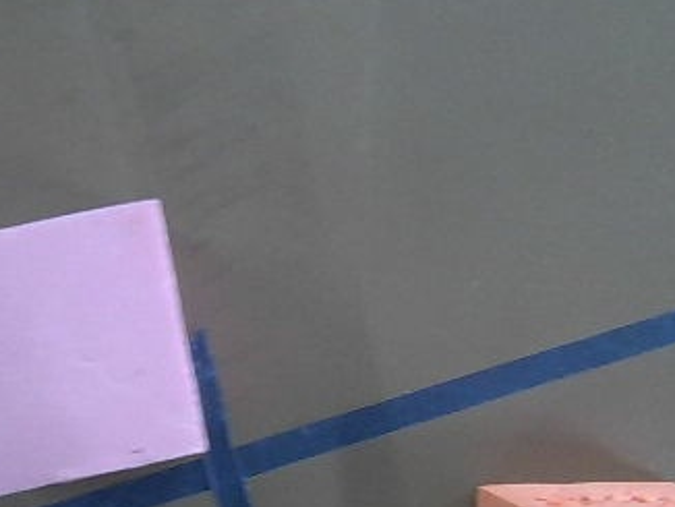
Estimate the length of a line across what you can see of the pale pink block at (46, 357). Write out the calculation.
Actual span: about 5.9 cm
Edges: (21, 227), (71, 478)
Apparent span = sqrt((71 - 21)^2 + (478 - 227)^2) = 256 px
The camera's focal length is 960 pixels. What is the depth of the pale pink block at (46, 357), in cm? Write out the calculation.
Distance = focal length * actual span / apparent span = 960 * 5.9 / 256 = 22.1 cm
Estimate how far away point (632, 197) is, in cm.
29.6
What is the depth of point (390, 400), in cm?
28.9
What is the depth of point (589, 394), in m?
0.295
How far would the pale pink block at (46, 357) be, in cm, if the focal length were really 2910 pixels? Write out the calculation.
Distance = focal length * actual span / apparent span = 2910 * 5.9 / 256 = 67.1 cm
